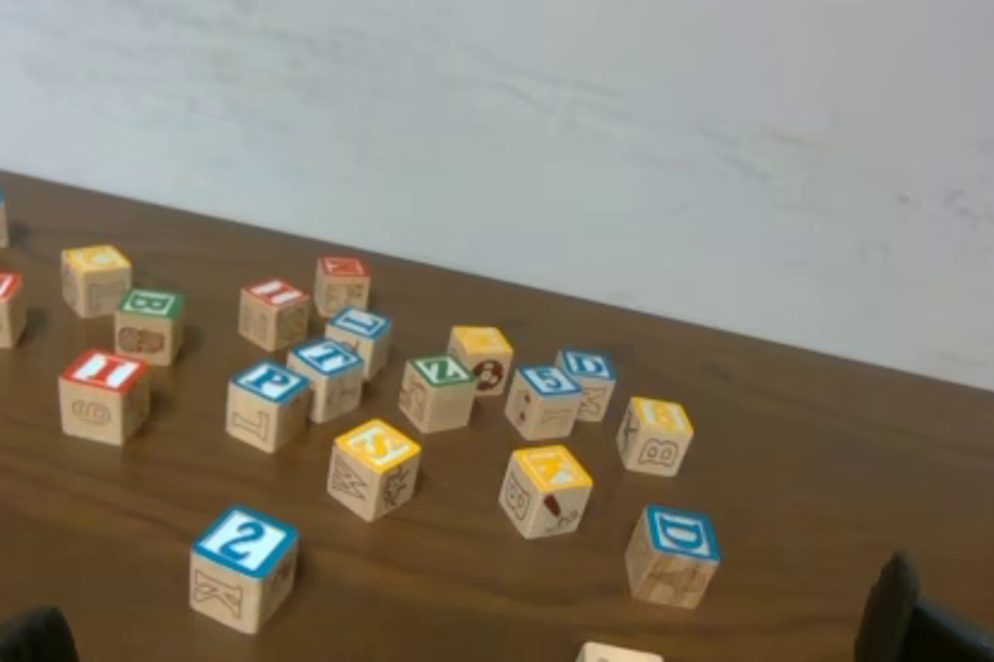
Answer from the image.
Printed on a clear overhead transparency and flipped over, which side of the yellow-faced cube located at (374, 468) would the green-lettered cube located at (148, 321) show up on, left or right?
Answer:
Right.
Does moving the green-lettered cube located at (148, 321) rightward, as the camera sees it, eat into the gap between it and the yellow-faced cube located at (374, 468)?
Answer:
Yes.
